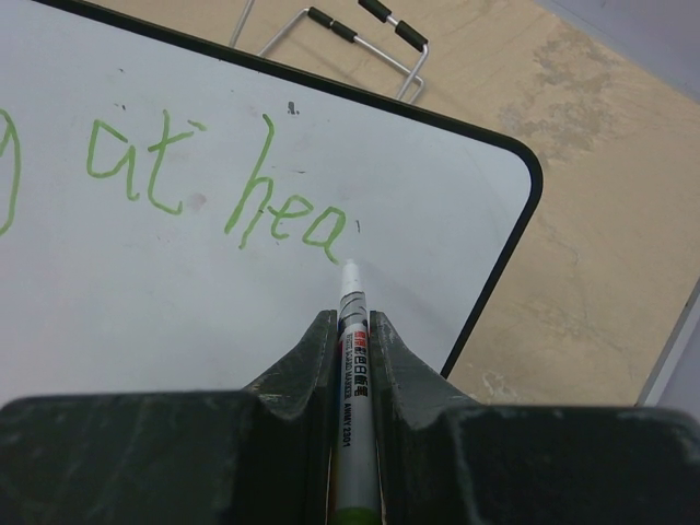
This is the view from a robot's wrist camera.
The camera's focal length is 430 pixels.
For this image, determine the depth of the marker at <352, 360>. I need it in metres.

Maybe 0.115 m.

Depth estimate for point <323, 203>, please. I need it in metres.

That's 0.211 m.

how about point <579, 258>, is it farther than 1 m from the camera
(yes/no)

no

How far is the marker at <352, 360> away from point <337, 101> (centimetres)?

It's about 12.3 cm.

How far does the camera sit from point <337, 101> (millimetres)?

189 mm.

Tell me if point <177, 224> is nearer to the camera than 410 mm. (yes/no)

yes

